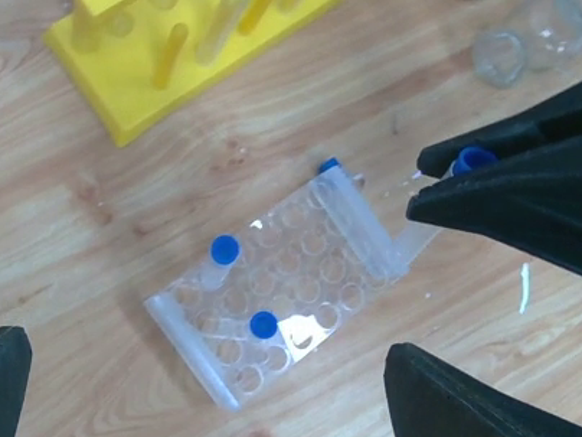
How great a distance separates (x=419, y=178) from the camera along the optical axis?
42.3 centimetres

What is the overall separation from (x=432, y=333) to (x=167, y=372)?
6.80 inches

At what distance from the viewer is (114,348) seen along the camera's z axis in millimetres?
338

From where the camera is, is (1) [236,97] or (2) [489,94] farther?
(2) [489,94]

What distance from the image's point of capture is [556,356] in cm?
43.8

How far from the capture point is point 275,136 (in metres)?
0.393

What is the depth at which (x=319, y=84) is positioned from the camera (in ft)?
1.342

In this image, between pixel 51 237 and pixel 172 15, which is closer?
pixel 51 237

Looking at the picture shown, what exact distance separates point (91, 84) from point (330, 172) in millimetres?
144

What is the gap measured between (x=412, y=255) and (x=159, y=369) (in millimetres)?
176

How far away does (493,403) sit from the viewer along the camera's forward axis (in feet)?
0.345

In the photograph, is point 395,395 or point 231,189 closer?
point 395,395

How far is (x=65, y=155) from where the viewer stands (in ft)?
1.135

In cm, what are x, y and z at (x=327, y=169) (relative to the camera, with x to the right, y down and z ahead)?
(2.1, -2.9, 39.1)

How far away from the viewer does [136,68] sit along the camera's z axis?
0.354m

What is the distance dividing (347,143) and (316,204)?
51 mm

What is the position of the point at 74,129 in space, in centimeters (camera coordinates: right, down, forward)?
(-12.5, -5.2, 35.0)

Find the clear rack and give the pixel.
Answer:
(278,297)
